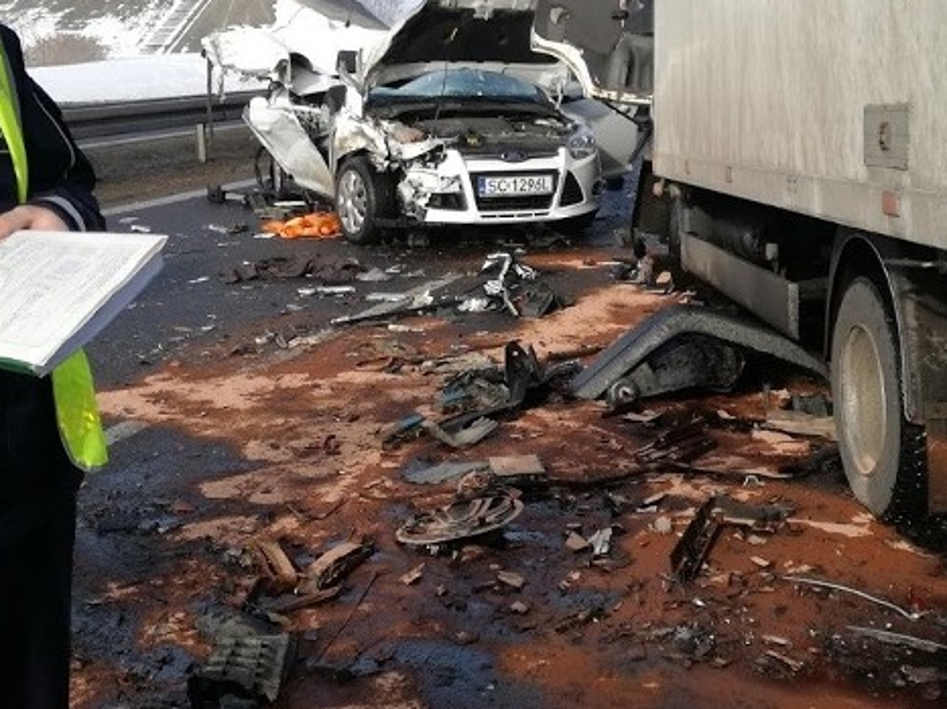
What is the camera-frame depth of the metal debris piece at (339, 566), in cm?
452.3
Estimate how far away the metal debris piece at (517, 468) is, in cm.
534.4
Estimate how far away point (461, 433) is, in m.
6.020
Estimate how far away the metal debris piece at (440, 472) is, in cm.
552.7
